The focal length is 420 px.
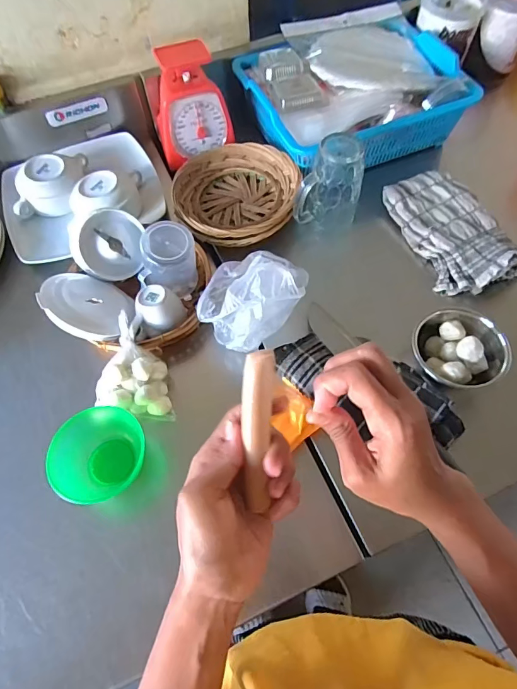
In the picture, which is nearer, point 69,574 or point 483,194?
point 69,574

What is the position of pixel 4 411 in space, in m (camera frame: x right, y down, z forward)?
(-0.322, 0.085, 0.531)

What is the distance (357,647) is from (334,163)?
536 mm

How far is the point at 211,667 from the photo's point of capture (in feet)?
0.84

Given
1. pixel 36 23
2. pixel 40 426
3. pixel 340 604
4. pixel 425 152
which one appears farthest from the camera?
pixel 340 604

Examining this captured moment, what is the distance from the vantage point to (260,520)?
279 mm

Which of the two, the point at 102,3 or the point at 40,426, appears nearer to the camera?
the point at 40,426

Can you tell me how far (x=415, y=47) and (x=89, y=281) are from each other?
0.71 metres

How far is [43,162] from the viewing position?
2.156 ft

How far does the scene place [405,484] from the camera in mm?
251

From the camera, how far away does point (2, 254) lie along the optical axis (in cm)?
63.8

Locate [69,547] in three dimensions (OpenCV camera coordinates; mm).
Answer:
(-207, 223, 458)

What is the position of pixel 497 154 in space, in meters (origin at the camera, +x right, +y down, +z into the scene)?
(0.587, -0.468, 1.030)

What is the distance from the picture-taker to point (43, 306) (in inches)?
19.62

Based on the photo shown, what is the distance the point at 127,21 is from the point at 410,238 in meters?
0.56

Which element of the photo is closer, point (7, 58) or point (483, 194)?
point (7, 58)

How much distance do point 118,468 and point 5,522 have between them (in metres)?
0.14

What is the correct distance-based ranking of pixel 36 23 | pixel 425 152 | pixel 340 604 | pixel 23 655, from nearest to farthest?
pixel 23 655, pixel 36 23, pixel 425 152, pixel 340 604

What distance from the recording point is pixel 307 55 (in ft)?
2.32

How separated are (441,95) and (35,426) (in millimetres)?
765

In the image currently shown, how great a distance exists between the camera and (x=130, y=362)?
500mm

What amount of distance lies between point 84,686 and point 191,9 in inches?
36.14

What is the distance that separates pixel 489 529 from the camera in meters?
0.28
